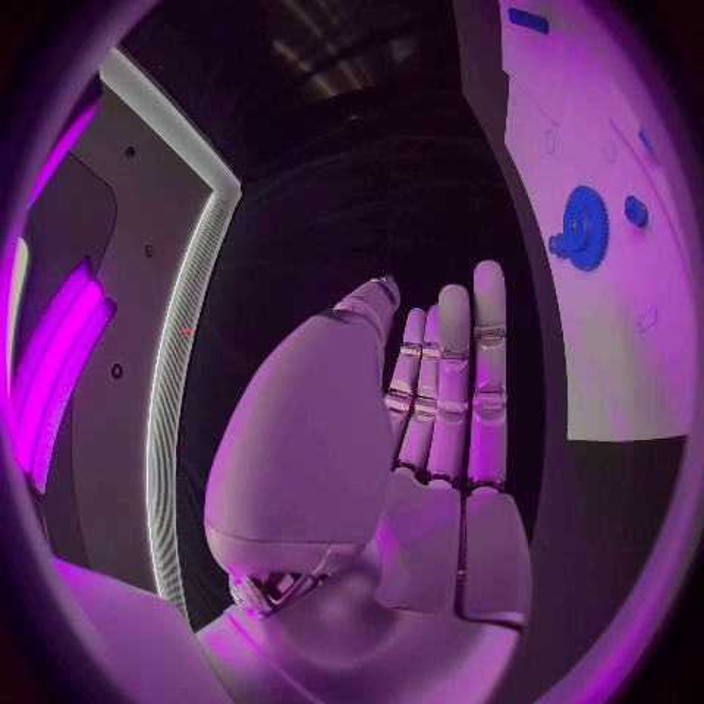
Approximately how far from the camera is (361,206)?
85.1 cm

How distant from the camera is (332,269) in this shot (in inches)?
32.96

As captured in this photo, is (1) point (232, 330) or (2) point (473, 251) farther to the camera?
(1) point (232, 330)

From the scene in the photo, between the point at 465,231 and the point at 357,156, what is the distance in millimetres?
718

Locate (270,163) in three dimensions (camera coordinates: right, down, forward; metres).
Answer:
(-0.679, -1.219, 1.255)

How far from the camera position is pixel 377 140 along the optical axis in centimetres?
91.4

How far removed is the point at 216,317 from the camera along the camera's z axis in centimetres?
111.0

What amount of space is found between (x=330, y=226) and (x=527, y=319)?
882 millimetres

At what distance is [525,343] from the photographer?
0.515 metres

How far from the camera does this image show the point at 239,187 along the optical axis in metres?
1.338

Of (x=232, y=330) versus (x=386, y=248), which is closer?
(x=386, y=248)

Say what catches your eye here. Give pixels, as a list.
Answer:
- small blue peg (634, 210)
- gear (585, 226)

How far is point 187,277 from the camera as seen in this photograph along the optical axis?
44.22 inches

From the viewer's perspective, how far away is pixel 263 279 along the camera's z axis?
0.992 metres

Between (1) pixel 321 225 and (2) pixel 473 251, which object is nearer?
(2) pixel 473 251

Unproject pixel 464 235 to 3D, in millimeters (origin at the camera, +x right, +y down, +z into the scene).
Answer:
(421, -367, 663)

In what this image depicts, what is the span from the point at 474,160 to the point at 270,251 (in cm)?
113.1

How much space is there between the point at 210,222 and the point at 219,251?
0.217m
